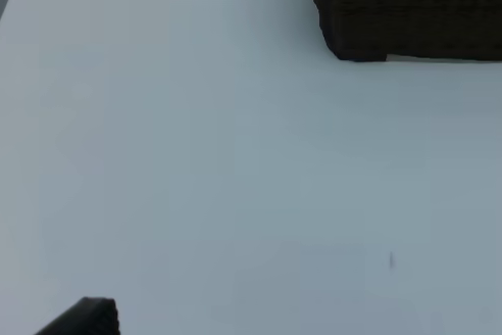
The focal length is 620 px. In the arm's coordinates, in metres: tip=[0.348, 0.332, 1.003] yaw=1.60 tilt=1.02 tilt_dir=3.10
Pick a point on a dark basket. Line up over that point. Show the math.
Dark basket: pixel (463, 15)
Going straight down, the gripper lands: below the picture
Offset right in the picture ≈ 0.149 m
Offset up in the picture ≈ 0.333 m
Picture right, in the arm's axes = (cos(yaw), sin(yaw)) = (cos(1.60), sin(1.60)) = (-0.029, 1.000)
Picture up, in the arm's axes = (-sin(yaw), cos(yaw)) = (-1.000, -0.029)
Move = offset right · picture right + offset up · picture up = 0.149 · (-0.029, 1.000) + 0.333 · (-1.000, -0.029) = (-0.337, 0.139) m
New position = tip + move = (0.348, 0.332) + (-0.337, 0.139) = (0.011, 0.471) m
Length of the move = √((-0.337)² + 0.139²) = 0.365 m
Already lined up (within 0.02 m)? 0.365 ≥ 0.02, so no
